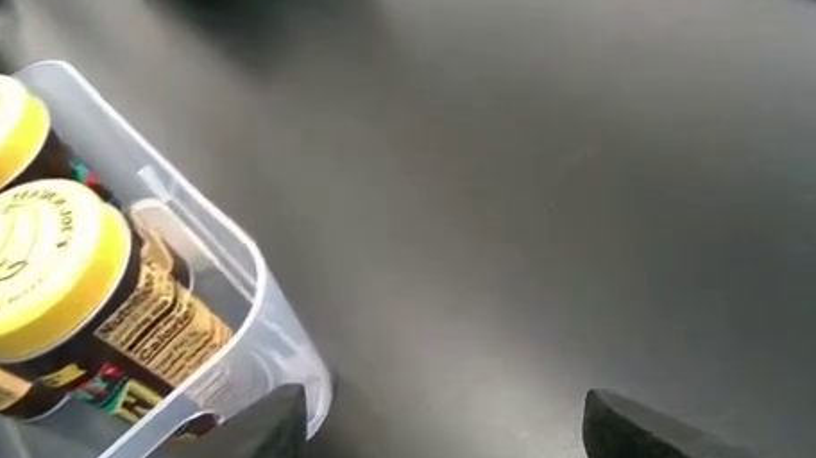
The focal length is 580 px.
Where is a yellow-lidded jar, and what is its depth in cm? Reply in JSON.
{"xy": [51, 297], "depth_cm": 13.8}
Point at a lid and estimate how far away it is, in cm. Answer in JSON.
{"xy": [25, 271], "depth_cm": 14.0}
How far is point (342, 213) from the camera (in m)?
0.28
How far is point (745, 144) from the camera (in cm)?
24.3
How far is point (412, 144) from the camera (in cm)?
29.1
